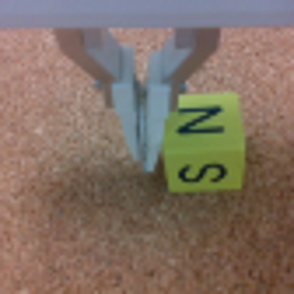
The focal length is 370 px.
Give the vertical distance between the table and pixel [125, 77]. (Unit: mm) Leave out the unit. 63
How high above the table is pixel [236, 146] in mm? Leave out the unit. 30
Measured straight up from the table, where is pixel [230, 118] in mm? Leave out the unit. 32
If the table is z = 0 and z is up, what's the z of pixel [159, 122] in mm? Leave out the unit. 44
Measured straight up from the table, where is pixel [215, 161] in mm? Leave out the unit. 23
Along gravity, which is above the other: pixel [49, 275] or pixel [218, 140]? pixel [218, 140]
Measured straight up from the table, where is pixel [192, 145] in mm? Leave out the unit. 30
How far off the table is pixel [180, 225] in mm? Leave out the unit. 0
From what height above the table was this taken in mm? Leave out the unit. 155
